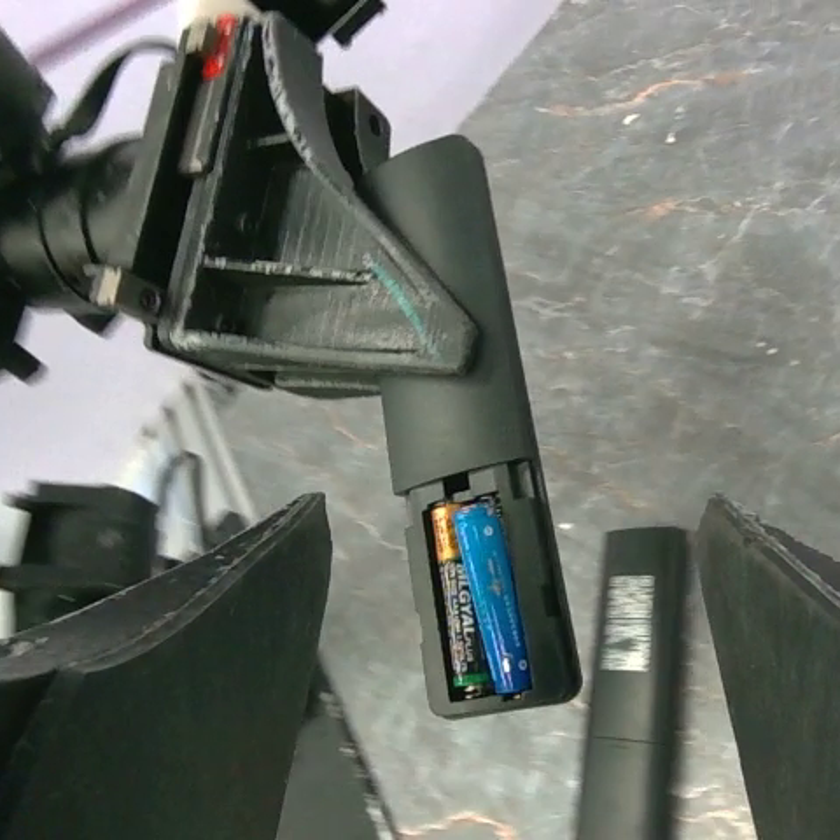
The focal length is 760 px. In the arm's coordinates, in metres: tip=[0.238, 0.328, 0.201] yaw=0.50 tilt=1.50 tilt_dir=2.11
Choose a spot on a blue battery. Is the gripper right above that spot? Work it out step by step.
Blue battery: pixel (476, 517)
Going straight down, the gripper lands at: (814, 706)
Gap right in the picture ≈ -0.021 m
Gap up in the picture ≈ 0.010 m
Picture right, in the arm's axes = (cos(yaw), sin(yaw)) = (cos(0.50), sin(0.50)) = (0.878, 0.479)
Picture up, in the arm's axes = (-sin(yaw), cos(yaw)) = (-0.479, 0.878)
Move = gap right · picture right + gap up · picture up = -0.021 · (0.878, 0.479) + 0.010 · (-0.479, 0.878) = (-0.023, -0.001) m
New position = tip + move = (0.238, 0.328) + (-0.023, -0.001) = (0.215, 0.327) m
Length of the move = √((-0.023)² + (-0.001)²) = 0.023 m
Lined up (within 0.02 m)? 0.023 ≥ 0.02, so no
